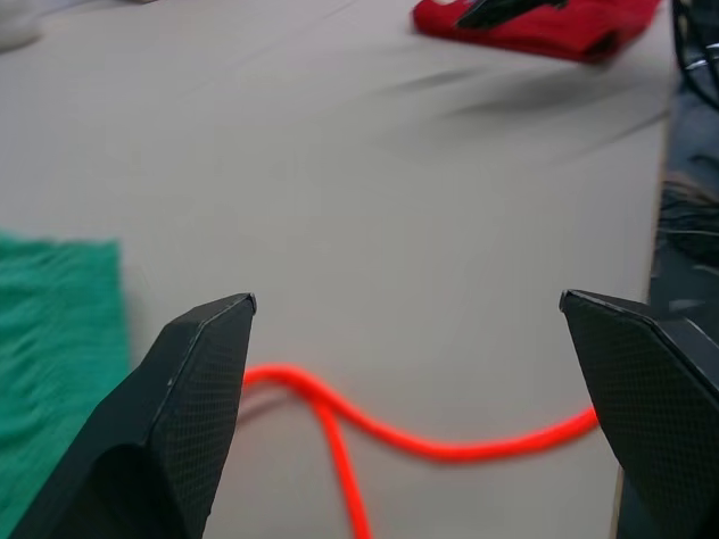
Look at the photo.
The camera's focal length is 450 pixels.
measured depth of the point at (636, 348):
7 cm
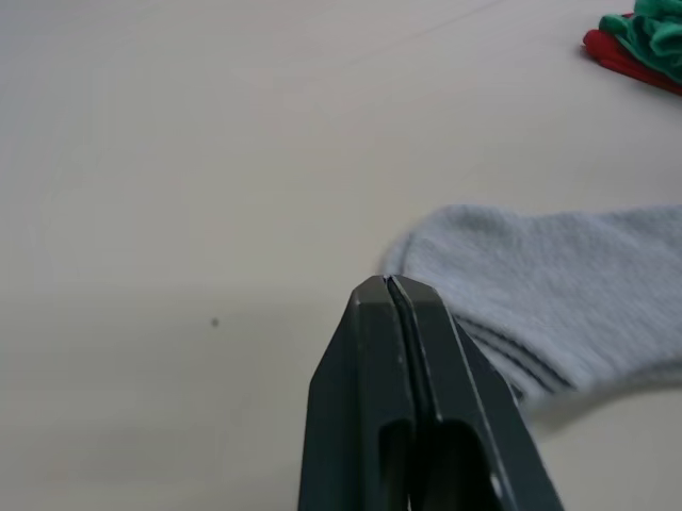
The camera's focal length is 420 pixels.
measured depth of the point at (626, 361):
13 cm
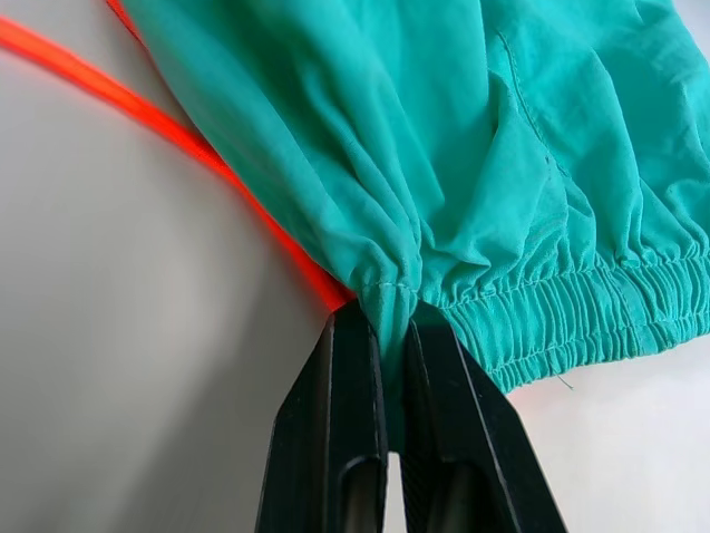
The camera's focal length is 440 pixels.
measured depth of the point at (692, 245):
14 cm
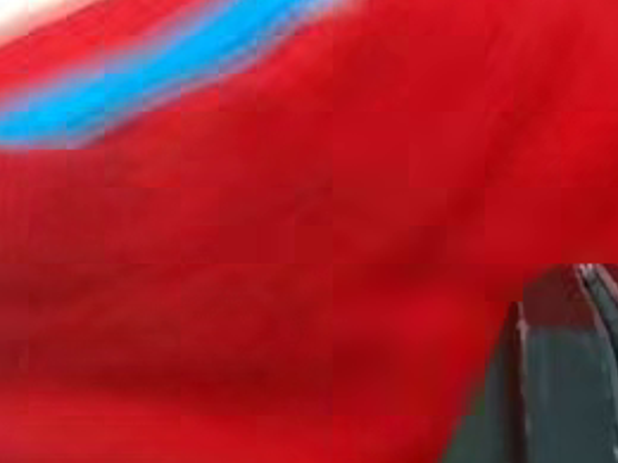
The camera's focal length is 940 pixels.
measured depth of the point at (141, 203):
10 cm
